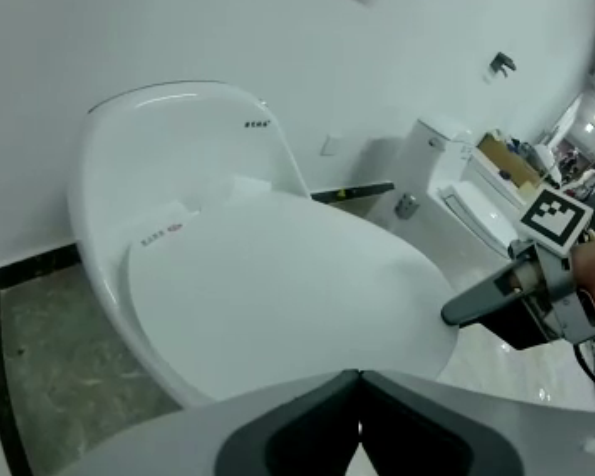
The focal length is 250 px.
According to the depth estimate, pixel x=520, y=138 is 244 cm from the camera.
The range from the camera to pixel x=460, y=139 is 90 cm.
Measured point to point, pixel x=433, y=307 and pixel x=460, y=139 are 99 cm apart.
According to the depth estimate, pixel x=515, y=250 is 19 cm from the camera.
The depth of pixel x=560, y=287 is 15 cm.
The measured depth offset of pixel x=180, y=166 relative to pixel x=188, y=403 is 14 cm.
